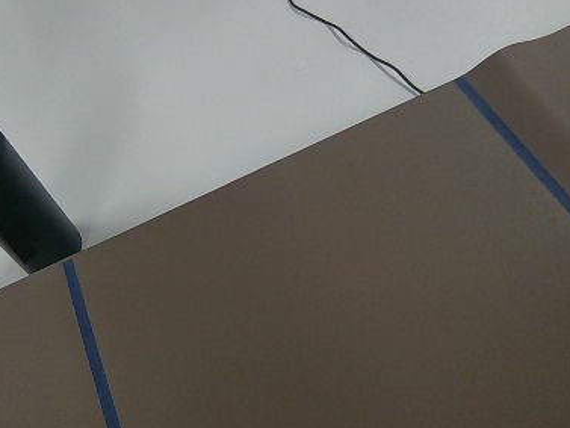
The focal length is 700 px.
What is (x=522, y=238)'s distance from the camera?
1.868 ft

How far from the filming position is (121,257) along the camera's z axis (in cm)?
62.2

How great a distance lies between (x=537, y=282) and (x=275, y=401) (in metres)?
0.220

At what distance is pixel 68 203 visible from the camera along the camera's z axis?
0.800 meters

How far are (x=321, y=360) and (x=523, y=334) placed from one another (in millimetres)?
151

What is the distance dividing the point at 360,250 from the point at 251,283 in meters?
0.095

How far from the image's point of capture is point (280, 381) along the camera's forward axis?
536mm

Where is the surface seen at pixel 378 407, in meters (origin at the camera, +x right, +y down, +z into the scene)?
(0.068, 0.141, 0.514)

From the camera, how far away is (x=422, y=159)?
628mm

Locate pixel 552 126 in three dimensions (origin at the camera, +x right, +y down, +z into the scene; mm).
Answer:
(234, -77, 625)

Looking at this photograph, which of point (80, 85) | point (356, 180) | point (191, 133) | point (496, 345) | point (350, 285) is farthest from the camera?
point (80, 85)

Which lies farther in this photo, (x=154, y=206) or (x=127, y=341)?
(x=154, y=206)

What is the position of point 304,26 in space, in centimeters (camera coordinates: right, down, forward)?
(2.5, -23.8, 89.7)

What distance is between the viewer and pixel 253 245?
0.607m

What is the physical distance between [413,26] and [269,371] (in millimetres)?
505

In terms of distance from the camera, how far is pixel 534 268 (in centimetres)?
55.4

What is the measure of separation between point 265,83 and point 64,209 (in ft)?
0.921

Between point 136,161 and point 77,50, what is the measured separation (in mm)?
229

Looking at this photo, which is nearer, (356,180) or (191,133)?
(356,180)

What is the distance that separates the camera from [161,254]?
24.31 inches

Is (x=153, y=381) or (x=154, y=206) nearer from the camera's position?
(x=153, y=381)

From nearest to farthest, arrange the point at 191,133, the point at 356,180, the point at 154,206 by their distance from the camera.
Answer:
1. the point at 356,180
2. the point at 154,206
3. the point at 191,133

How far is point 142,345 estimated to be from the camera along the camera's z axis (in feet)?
1.876
